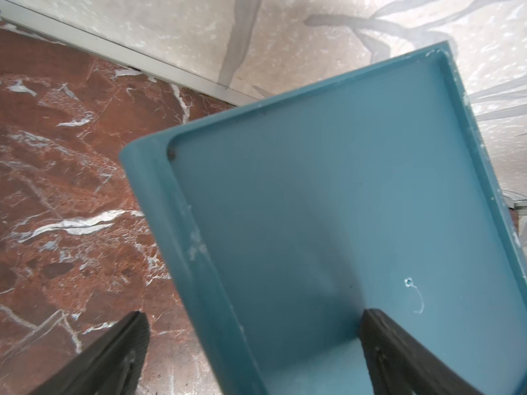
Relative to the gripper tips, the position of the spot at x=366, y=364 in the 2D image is lower.
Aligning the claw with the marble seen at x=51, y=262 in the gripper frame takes 21.8 centimeters to the left and 7.9 centimeters down.
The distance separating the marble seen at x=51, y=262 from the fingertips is 26.1 centimeters.
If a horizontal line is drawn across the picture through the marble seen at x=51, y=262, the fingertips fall below it.
